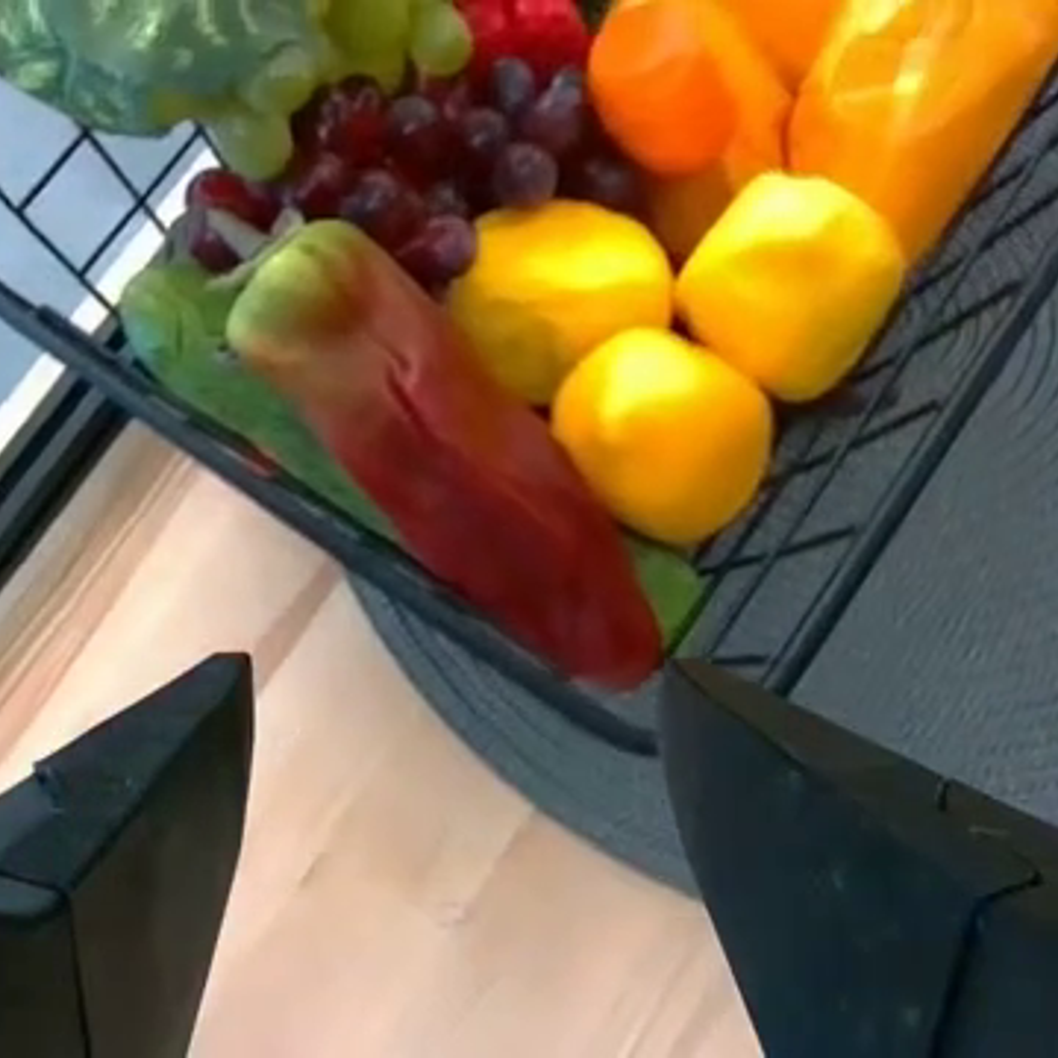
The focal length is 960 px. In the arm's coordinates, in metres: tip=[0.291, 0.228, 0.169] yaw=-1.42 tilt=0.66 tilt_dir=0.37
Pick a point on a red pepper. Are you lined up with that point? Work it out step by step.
Red pepper: at (451, 454)
Going straight down, the gripper lands at: (528, 779)
Error right in the picture ≈ -0.010 m
Error up in the picture ≈ 0.059 m
Picture right, in the arm's axes = (cos(yaw), sin(yaw)) = (cos(-1.42), sin(-1.42)) = (0.150, -0.989)
Picture up, in the arm's axes = (-sin(yaw), cos(yaw)) = (0.989, 0.150)
Move = error right × picture right + error up × picture up = -0.010 × (0.150, -0.989) + 0.059 × (0.989, 0.150) = (0.057, 0.019) m
Target = tip + move = (0.291, 0.228) + (0.057, 0.019) = (0.348, 0.247) m
Distance to move = √(0.057² + 0.019²) = 0.060 m
Lined up (within 0.02 m)? 0.060 ≥ 0.02, so no
